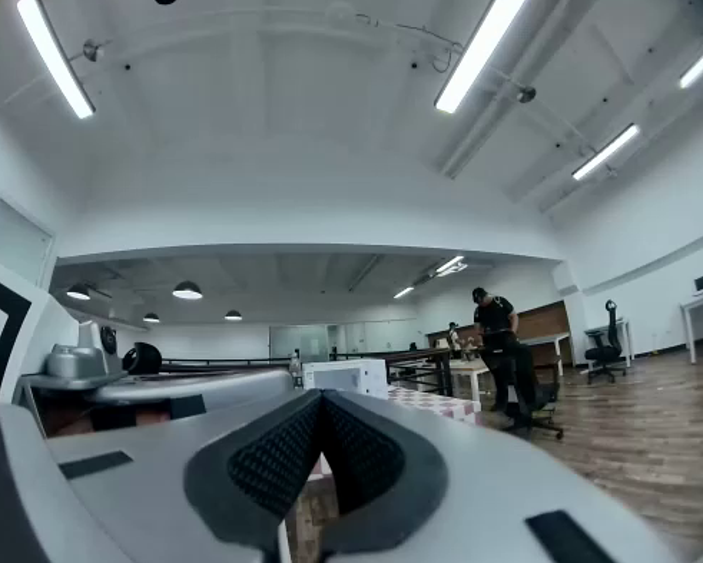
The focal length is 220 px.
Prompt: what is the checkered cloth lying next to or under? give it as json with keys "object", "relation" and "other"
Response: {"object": "checkered cloth", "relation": "next to", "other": "microwave"}

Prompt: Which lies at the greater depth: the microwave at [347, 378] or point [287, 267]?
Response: I'd go with point [287, 267].

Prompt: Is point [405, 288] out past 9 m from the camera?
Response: no

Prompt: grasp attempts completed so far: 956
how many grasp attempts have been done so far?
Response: 956 grasp attempts

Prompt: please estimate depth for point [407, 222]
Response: It's about 2.56 m away.

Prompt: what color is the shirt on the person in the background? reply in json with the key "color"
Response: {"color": "black"}

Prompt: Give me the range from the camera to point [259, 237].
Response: The camera is 2.01 m from point [259, 237].

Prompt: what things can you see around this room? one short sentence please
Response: there's a microwave, a checkered tablecloth, a person in a cap, office chairs, some tables and ceiling lights.

